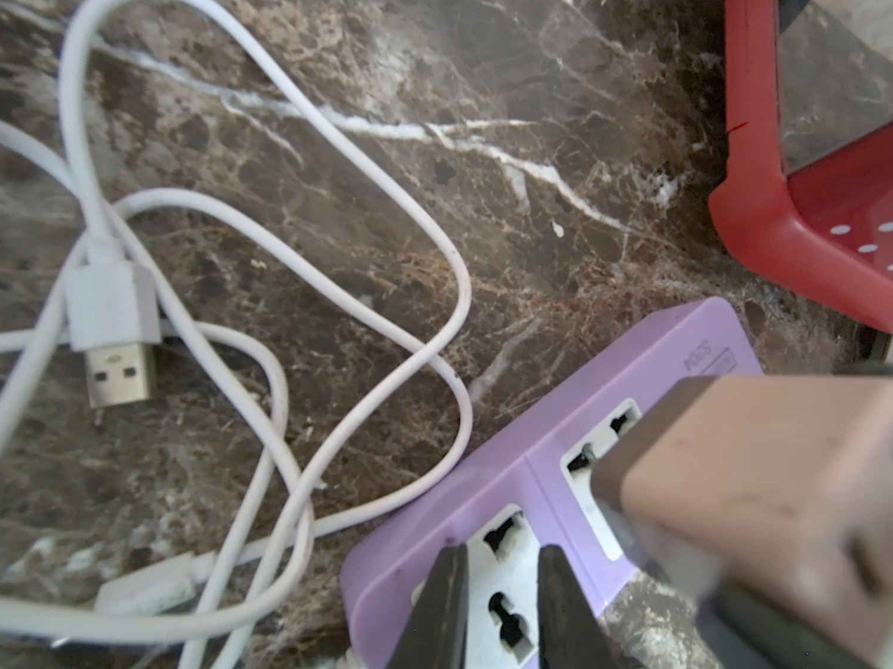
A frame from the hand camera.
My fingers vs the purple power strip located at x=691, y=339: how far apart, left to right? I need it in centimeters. Right by 6.7 centimeters.
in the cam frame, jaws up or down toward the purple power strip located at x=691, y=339 Up.
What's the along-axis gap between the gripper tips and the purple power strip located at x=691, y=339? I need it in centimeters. 6.2 centimeters.
